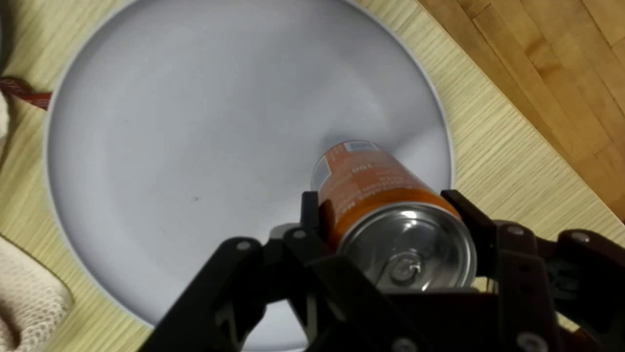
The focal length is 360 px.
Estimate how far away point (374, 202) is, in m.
0.13
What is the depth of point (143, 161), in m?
0.24
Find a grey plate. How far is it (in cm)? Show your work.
Location: (196, 122)
Edges: (53, 205), (400, 44)
Size in pixels = sqrt((400 - 53)^2 + (205 - 44)^2) = 383 px
Physical size ≈ 24.5 cm
Distance from the camera = focal length * physical size / size in pixels = 360 * 24.5 / 383 = 23.0 cm
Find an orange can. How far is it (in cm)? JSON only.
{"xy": [386, 193], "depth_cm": 13.3}
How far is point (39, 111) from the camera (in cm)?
23.1
